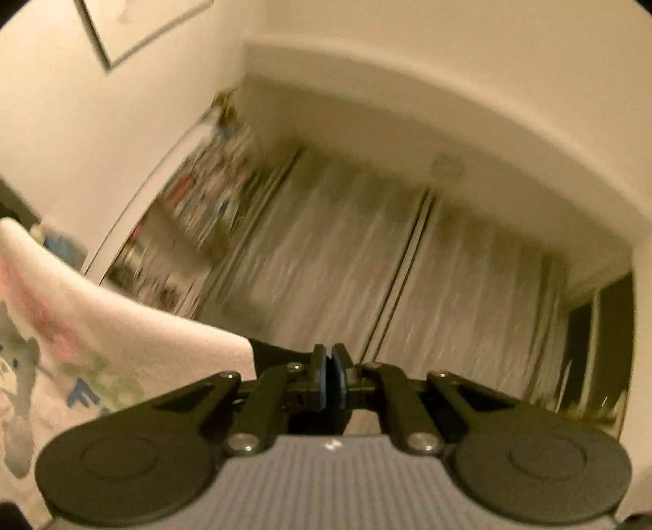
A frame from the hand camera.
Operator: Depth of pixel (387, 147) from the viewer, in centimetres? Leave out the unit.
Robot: 222
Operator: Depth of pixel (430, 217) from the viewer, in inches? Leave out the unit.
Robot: 94
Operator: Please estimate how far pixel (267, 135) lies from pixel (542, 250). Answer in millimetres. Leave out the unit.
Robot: 2637
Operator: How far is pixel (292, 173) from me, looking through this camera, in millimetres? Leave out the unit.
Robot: 2523
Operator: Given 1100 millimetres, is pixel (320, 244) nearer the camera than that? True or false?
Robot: False
